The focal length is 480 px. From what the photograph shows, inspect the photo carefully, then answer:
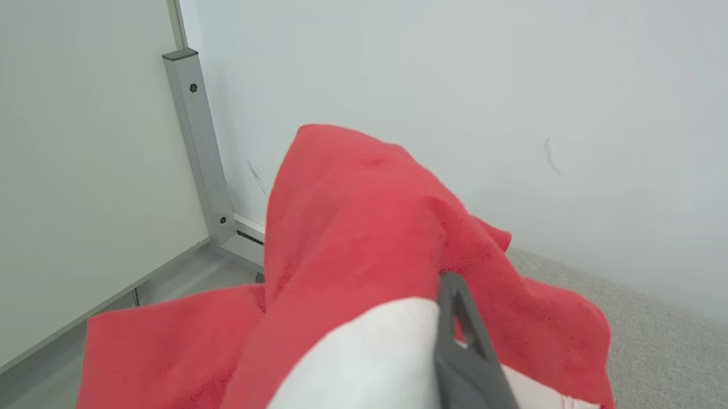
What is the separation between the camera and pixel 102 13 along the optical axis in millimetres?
564

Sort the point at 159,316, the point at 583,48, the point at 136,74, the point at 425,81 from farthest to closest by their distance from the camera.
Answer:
the point at 136,74 > the point at 425,81 > the point at 583,48 > the point at 159,316

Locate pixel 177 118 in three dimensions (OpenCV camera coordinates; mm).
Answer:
(-249, -115, 676)

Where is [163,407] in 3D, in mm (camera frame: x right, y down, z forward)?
(-71, 72, 171)

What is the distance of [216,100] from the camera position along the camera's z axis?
731 mm

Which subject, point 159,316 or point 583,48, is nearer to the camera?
point 159,316

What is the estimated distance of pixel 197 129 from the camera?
2.244ft

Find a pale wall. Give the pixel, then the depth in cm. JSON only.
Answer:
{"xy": [674, 96], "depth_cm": 37.6}

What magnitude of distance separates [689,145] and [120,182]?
643 millimetres

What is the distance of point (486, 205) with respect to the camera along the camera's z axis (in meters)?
0.536

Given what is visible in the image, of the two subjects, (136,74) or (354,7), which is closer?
(354,7)

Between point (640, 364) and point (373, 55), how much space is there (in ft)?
1.367

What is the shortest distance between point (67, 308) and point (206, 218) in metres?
0.221

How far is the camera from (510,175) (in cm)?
50.1

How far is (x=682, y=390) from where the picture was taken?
22.4 centimetres

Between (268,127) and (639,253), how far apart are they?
1.656 feet

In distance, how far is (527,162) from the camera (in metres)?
0.483

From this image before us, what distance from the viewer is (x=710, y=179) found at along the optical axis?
383mm
